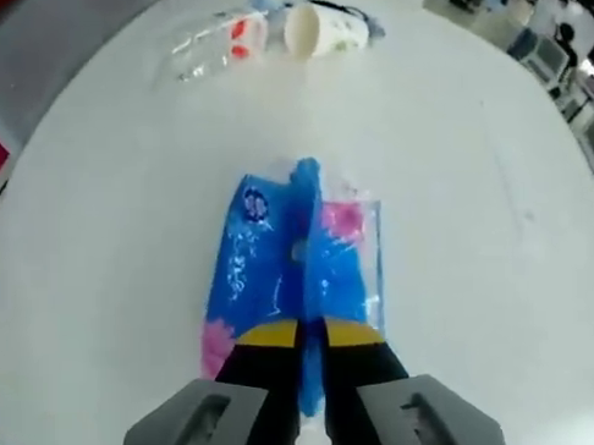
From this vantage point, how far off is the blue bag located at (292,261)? 15.0 centimetres.
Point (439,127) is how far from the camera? 24.6 centimetres.
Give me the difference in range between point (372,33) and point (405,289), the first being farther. 11.9 centimetres.
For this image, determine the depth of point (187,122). 19.6 centimetres.
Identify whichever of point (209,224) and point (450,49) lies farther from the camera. Point (450,49).
